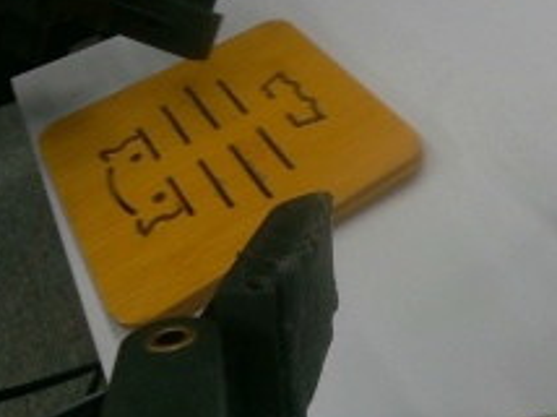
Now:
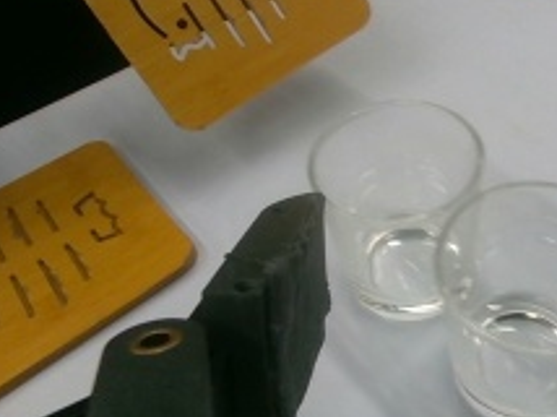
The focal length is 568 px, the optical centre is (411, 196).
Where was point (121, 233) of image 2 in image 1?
[323, 118]
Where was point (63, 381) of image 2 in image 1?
hidden
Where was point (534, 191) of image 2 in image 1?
out of view
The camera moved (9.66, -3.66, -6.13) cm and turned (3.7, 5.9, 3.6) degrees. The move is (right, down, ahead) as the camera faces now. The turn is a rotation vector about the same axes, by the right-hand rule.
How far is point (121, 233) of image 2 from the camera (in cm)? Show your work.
Same point in image 1: (323, 118)
Lens distortion: small
Corrected for the turn = (323, 118) rotated by (-3.7, -5.9, -3.6) degrees = (259, 161)
Parallax in x = 259 − 121 = 138 px
Pixels from centre = 259 − 411 = -152 px
Depth = (focal length × move right − pixels from centre × move ahead) / parallax = (568 × 9.66 − (-152) × (-6.13)) / 138 = (5486.88 − 931.76) / 138 = 4555.12 / 138 = 33.0 cm
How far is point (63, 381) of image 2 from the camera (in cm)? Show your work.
Same point in image 1: hidden, so can't triangulate
Depth ≈ 27.1 cm
